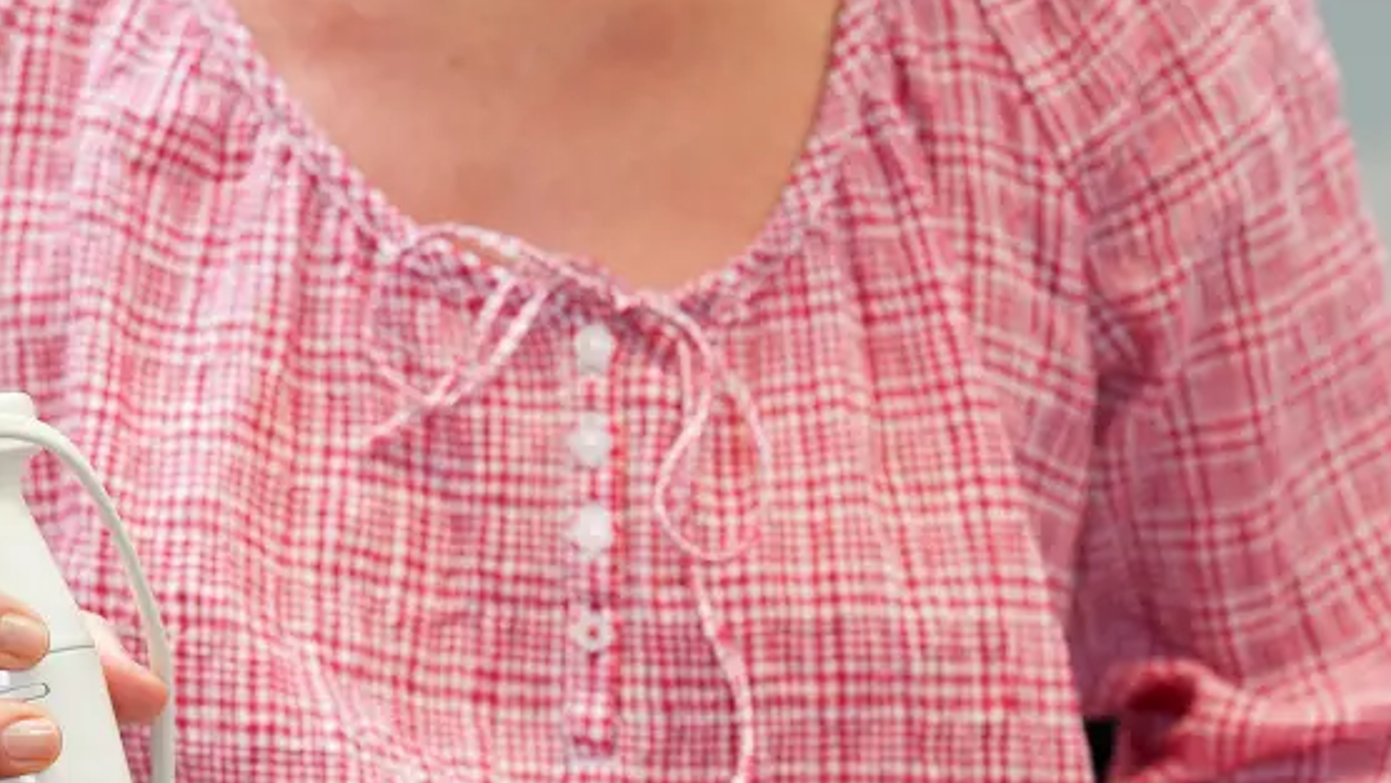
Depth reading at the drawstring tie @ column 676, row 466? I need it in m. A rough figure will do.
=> 1.6 meters.
